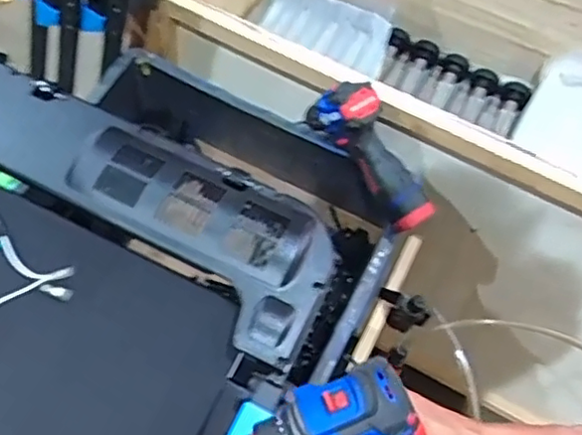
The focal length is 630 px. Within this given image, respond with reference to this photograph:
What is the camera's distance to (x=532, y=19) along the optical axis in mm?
1359

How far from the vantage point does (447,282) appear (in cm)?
108.6

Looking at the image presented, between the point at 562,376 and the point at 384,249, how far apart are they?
597mm

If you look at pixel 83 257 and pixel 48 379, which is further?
pixel 83 257

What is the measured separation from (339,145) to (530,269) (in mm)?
407

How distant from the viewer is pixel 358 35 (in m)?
1.43

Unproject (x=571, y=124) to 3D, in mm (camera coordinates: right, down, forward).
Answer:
(619, -206, 1413)

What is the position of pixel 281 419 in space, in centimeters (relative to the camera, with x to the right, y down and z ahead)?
(-0.6, 12.5, 39.1)

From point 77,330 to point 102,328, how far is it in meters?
0.02

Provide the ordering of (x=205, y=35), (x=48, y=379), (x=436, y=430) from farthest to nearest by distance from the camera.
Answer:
1. (x=205, y=35)
2. (x=48, y=379)
3. (x=436, y=430)

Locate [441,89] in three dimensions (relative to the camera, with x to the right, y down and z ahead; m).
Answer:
(0.338, -0.289, 1.425)

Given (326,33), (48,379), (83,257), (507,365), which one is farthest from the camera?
(326,33)

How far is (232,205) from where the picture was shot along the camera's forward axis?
615 mm

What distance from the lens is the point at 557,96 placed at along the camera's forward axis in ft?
4.54

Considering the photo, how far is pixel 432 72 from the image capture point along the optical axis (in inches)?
56.32

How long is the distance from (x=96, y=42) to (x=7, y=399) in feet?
1.80

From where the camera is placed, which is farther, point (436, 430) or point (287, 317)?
point (287, 317)

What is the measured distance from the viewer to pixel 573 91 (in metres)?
1.37

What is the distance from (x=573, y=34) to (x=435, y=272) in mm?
659

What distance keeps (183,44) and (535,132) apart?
34.50 inches

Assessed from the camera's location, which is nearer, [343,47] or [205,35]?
[205,35]

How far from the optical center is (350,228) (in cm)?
99.7

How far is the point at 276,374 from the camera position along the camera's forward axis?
54.8 centimetres
